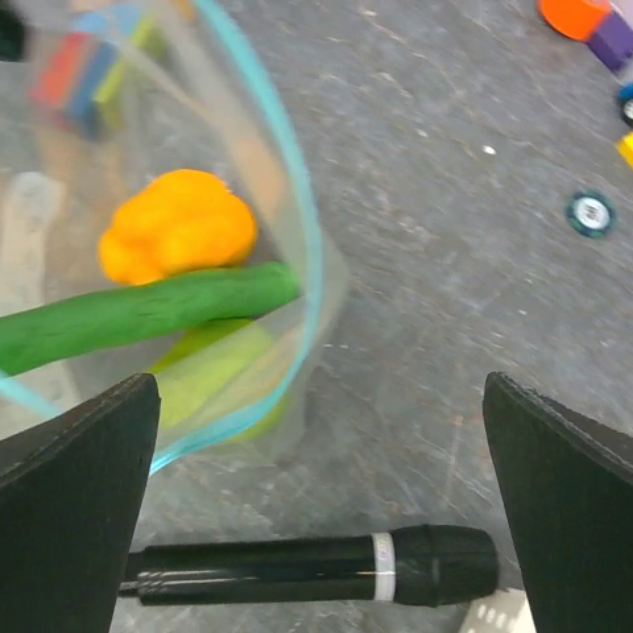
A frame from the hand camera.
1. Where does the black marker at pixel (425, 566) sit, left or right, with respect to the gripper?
right
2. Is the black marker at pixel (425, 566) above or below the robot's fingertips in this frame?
below
